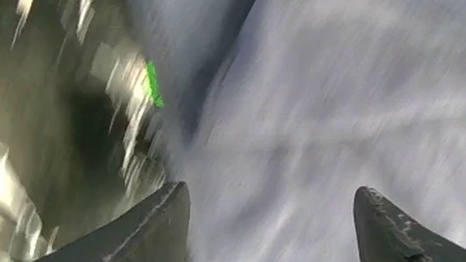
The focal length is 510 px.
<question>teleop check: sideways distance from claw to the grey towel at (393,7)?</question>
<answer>For the grey towel at (393,7): 0.058 metres right.</answer>
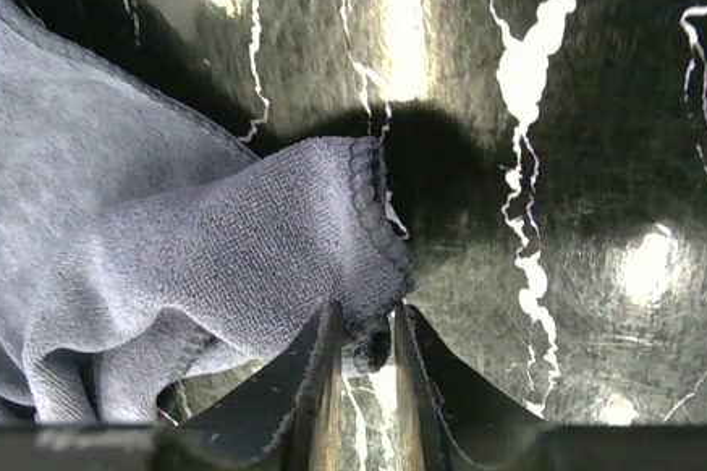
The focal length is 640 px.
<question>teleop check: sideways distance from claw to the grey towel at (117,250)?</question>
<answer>For the grey towel at (117,250): 0.070 metres left.</answer>
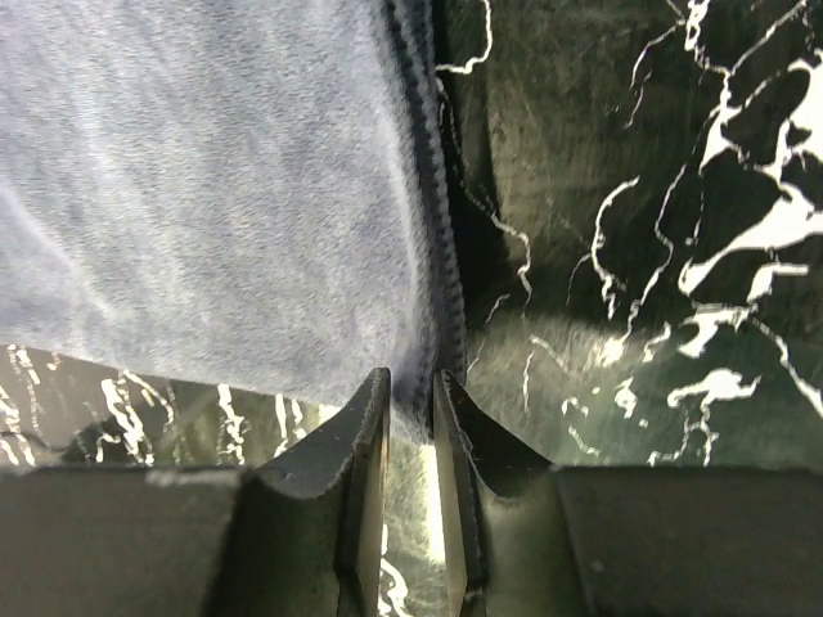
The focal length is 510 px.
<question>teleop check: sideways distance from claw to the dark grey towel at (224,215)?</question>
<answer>For the dark grey towel at (224,215): 0.066 metres left.</answer>
